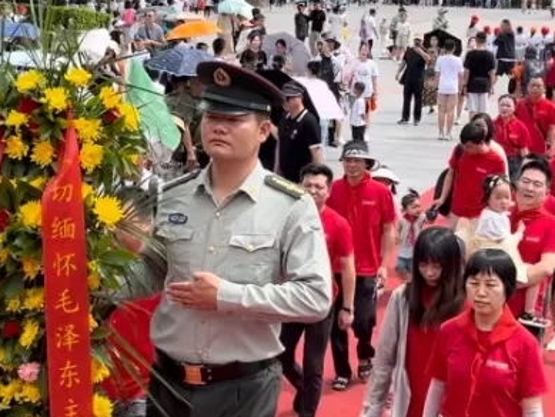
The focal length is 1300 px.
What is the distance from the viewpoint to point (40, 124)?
3.87 m

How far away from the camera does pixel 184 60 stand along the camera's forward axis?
13.4m

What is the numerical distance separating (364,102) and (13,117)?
1523cm

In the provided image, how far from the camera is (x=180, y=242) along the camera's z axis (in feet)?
14.2

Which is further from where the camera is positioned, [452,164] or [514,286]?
[452,164]

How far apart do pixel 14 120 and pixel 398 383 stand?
2.73m

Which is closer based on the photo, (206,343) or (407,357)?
(206,343)

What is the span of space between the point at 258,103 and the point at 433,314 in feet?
6.82

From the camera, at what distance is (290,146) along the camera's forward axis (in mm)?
11773

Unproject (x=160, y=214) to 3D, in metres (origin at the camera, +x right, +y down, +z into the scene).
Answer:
(-0.39, 0.02, 4.36)

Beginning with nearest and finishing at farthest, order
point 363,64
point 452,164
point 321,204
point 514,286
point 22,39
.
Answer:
point 22,39, point 514,286, point 321,204, point 452,164, point 363,64

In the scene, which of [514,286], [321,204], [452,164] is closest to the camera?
[514,286]

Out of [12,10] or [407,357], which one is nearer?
[12,10]

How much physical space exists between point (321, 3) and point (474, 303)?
49.4 metres

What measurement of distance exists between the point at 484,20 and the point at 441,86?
176ft

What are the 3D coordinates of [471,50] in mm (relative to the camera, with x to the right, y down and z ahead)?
(3139, -2554, 21095)

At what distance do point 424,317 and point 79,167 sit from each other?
2.63 meters

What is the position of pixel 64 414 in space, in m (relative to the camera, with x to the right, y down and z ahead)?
(-0.62, 0.60, 3.80)

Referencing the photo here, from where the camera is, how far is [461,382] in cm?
528

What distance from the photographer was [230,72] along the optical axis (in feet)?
13.9

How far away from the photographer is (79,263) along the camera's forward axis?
12.3 ft

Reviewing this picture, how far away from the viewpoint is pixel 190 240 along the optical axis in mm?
4307

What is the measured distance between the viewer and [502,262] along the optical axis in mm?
5276
